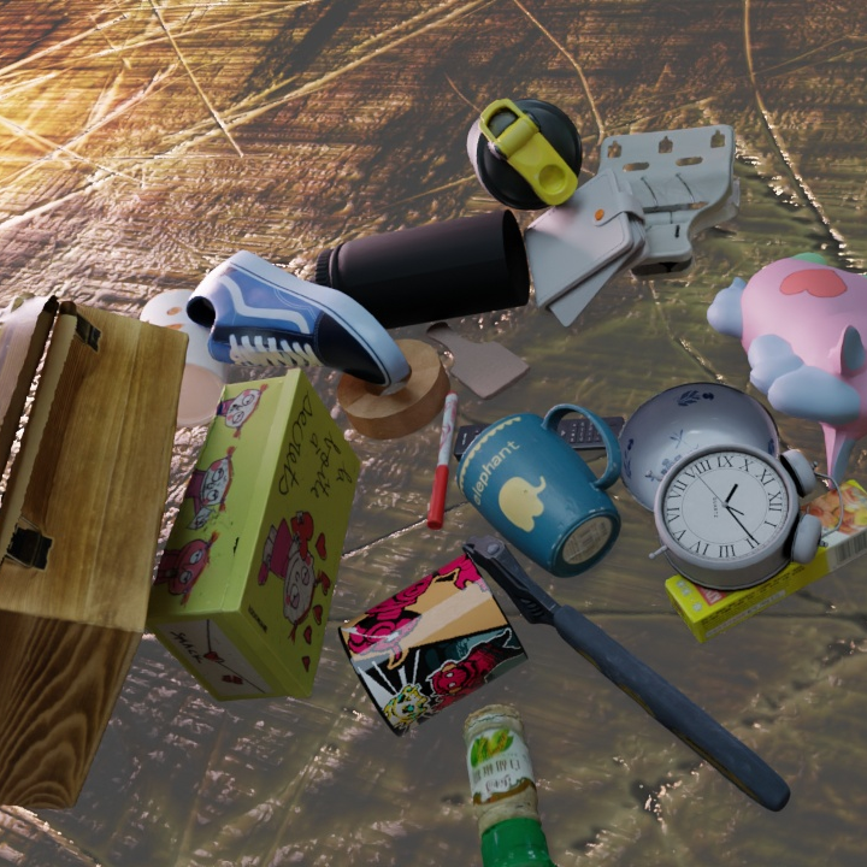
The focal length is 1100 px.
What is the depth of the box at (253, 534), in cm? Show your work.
Edge pixels: (289, 371), (220, 700)
Real size across the view ≈ 24.8 cm
Size in pixels = √((289 − 220)² + (700 − 371)²) = 336 px
Distance = focal length × real size / size in pixels = 1100 × 24.8 / 336 = 81.2 cm
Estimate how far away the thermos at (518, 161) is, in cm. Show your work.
Edge pixels: (467, 153), (582, 153)
Real size across the view ≈ 10.7 cm
Size in pixels = 582 − 467 = 115 px
Distance = focal length × real size / size in pixels = 1100 × 10.7 / 115 = 102.3 cm
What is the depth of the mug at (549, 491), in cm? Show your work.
Edge pixels: (560, 404), (560, 577)
Real size across the view ≈ 12.3 cm
Size in pixels = 577 − 404 = 173 px
Distance = focal length × real size / size in pixels = 1100 × 12.3 / 173 = 78.2 cm
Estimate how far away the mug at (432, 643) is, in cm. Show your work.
Edge pixels: (360, 683), (498, 603)
Real size across the view ≈ 10.8 cm
Size in pixels = √((498 − 360)² + (683 − 603)²) = 160 px
Distance = focal length × real size / size in pixels = 1100 × 10.8 / 160 = 74.2 cm
